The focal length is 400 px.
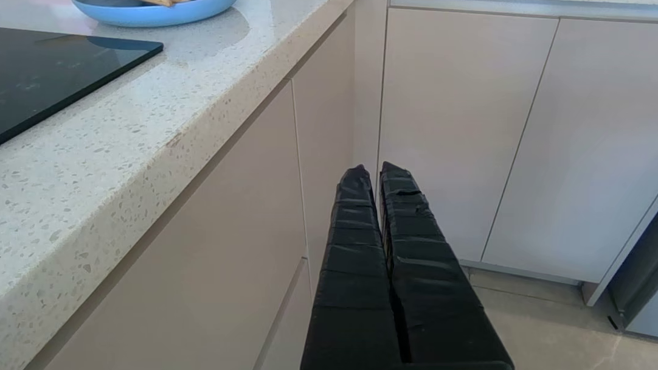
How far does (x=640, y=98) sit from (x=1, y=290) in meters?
0.980

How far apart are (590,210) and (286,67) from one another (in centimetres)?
85.2

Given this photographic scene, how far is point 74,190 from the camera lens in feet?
0.737

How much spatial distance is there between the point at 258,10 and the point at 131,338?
39.8 cm

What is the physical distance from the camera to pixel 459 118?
884mm

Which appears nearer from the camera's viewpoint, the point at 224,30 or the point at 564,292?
the point at 224,30

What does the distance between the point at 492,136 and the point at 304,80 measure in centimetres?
52.3

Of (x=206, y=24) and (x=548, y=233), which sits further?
(x=548, y=233)

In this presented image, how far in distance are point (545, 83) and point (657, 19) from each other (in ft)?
0.638

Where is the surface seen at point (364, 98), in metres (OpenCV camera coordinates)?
(0.081, -0.197, 0.913)

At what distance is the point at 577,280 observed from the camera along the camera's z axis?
1.063 m

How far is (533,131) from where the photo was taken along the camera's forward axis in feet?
2.806

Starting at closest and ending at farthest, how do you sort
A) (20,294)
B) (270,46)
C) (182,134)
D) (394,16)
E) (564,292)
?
(20,294) → (182,134) → (270,46) → (394,16) → (564,292)

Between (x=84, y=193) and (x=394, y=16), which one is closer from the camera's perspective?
(x=84, y=193)

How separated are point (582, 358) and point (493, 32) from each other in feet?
2.770

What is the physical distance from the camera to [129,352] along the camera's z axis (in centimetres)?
27.1

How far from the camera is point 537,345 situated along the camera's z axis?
101.3 centimetres

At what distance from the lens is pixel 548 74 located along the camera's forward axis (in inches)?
30.76

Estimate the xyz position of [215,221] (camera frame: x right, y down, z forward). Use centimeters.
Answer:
(-10.4, 3.4, 36.5)

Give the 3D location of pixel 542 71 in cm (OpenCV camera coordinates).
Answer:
(42.3, -22.5, 78.0)

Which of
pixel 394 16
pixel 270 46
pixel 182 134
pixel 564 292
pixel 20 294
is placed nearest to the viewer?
pixel 20 294

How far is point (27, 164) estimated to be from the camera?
0.243 metres

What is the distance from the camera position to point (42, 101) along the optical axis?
295mm
